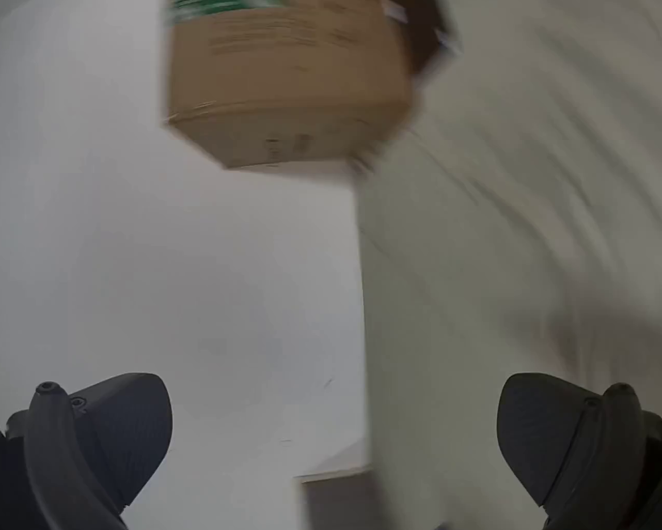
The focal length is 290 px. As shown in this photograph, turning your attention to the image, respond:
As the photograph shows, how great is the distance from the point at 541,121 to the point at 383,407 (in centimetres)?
96.9

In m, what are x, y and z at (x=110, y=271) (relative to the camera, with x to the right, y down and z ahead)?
(-0.926, 0.047, 1.012)

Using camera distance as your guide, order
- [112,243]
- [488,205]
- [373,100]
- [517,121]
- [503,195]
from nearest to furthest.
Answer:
[517,121] < [503,195] < [488,205] < [373,100] < [112,243]

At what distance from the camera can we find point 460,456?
45.3cm

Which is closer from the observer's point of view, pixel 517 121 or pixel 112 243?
pixel 517 121

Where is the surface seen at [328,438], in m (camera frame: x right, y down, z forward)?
(-0.015, 0.895, 1.348)

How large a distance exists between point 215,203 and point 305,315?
56.6 cm

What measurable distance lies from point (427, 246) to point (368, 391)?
0.827 meters

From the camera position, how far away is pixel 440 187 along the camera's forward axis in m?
0.498

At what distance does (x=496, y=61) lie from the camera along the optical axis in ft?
0.914

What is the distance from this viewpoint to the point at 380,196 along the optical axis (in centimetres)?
83.1

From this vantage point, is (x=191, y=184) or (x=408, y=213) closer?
(x=408, y=213)

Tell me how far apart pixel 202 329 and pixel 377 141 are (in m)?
0.974

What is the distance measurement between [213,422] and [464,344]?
1.271m

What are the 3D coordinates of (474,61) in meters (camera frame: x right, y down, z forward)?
(0.208, -0.287, 0.318)

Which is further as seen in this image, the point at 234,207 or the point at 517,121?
the point at 234,207

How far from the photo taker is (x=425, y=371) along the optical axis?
24.64 inches

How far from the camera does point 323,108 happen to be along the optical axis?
19.52 inches

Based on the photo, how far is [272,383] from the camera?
1.227 metres

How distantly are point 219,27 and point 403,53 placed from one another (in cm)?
36.9

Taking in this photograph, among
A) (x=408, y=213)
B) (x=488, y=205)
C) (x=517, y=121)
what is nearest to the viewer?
(x=517, y=121)

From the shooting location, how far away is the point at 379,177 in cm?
81.2

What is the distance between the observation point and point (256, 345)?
3.863ft
